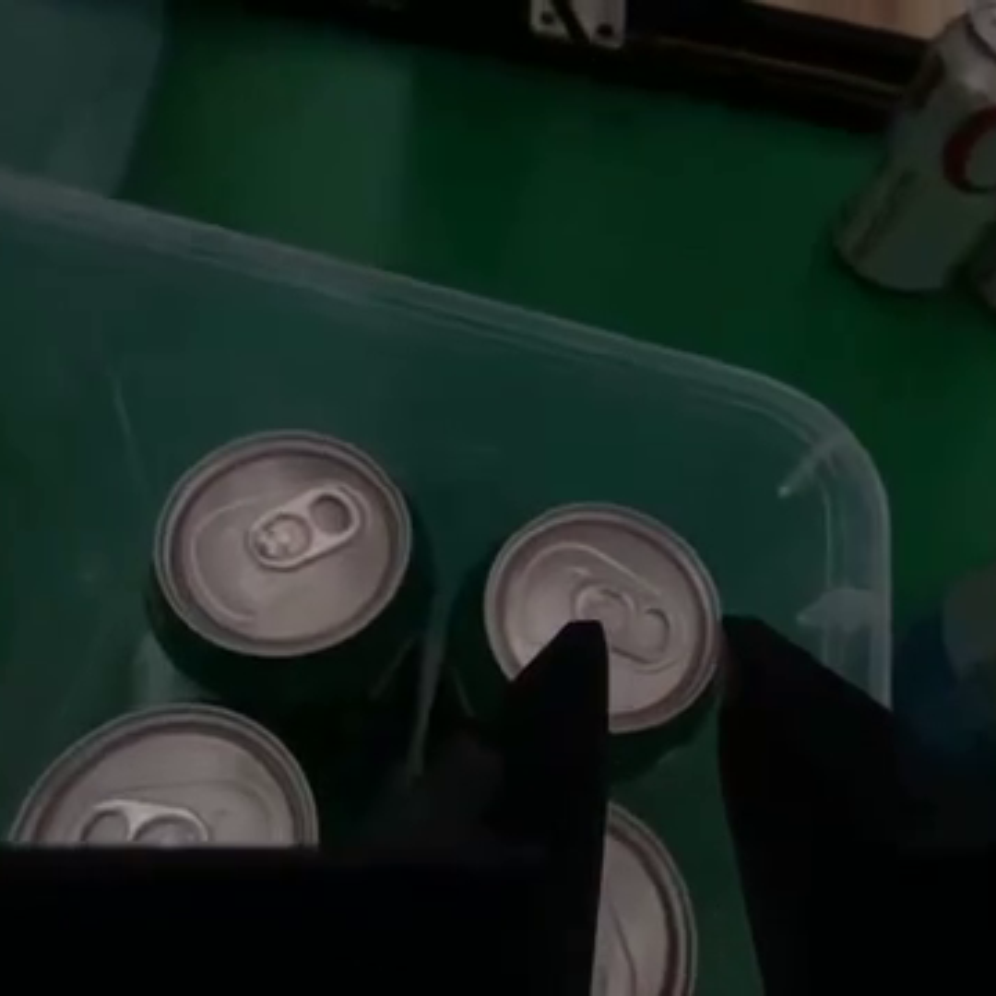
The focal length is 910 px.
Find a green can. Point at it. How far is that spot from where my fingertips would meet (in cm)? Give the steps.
Where the fingertips would meet: pixel (641, 654), depth: about 10.9 cm
Green can: pixel (289, 557), depth: about 19.5 cm
Forward = object depth - fingertip depth = 19.5 - 10.9 = 8.6 cm
Right of the fingertips: about -6.8 cm
Down from the fingertips: about -0.6 cm
Distance = sqrt(forward^2 + right^2 + down^2) = sqrt(8.6^2 + (-6.8)^2 + (-0.6)^2) = 11.0 cm
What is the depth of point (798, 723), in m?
0.076
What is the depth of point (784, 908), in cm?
7.9
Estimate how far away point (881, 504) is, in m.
0.198
